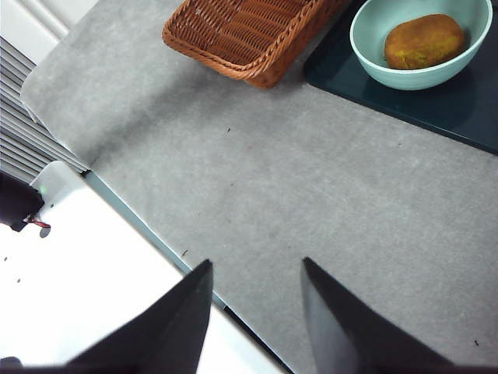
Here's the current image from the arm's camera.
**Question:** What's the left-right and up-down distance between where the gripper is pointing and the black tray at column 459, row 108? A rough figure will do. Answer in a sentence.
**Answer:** The gripper is lined up with the black tray once it moves 19 cm to the right and 2 cm up.

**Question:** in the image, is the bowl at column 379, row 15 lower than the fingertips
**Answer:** No.

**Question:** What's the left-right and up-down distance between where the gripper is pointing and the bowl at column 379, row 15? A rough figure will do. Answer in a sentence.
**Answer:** The gripper is lined up with the bowl once it moves 13 cm to the right and 10 cm up.

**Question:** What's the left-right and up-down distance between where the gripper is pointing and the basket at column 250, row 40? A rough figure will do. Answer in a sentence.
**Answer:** The gripper is lined up with the basket once it moves 1 cm to the left and 8 cm up.

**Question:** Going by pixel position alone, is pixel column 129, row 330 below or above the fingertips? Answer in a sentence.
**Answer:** Pixel column 129, row 330 appears below the fingertips in the frame.

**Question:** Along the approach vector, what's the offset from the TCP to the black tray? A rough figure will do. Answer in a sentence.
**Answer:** Looking down the gripper's axis, the fingertips are behind the black tray by 23 cm.

